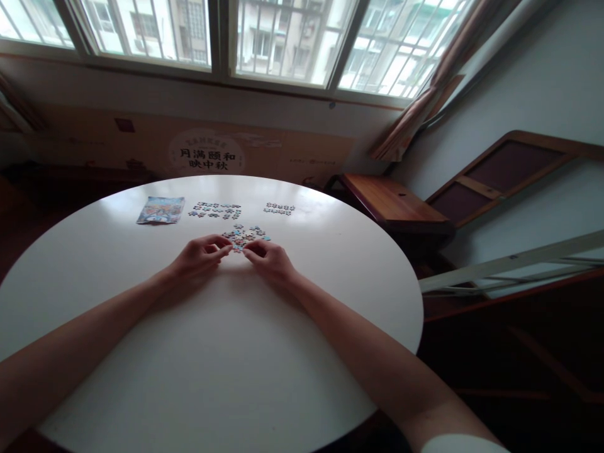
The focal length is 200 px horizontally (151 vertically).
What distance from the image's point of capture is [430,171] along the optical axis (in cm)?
148.2

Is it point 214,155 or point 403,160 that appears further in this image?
point 403,160

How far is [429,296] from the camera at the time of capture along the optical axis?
1.386 m

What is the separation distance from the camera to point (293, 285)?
32.4cm

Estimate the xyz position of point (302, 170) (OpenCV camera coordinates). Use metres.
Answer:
(-0.005, -0.602, 1.656)

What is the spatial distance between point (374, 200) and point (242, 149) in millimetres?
1006

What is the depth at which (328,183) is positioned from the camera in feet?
5.809

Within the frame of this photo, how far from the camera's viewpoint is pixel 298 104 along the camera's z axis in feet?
4.212

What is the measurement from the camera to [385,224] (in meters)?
1.164

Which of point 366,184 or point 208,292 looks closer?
point 208,292

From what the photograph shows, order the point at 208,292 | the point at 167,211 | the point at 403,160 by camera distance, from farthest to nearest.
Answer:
1. the point at 403,160
2. the point at 167,211
3. the point at 208,292

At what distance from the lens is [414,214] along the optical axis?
1.261m

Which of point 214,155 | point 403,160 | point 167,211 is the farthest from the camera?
point 403,160

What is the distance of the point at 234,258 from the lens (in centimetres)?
39.2

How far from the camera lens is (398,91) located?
171.8 centimetres

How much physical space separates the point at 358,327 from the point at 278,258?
0.168 meters

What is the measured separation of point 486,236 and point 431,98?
110.6 centimetres

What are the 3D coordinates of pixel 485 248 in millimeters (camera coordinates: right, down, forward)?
(938, 153, 1235)

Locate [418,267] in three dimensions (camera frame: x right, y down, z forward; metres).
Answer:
(0.740, 0.355, 1.458)

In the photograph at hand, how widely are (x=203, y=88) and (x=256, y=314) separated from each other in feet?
5.233

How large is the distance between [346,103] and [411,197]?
89.8 cm

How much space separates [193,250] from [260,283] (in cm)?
14.5
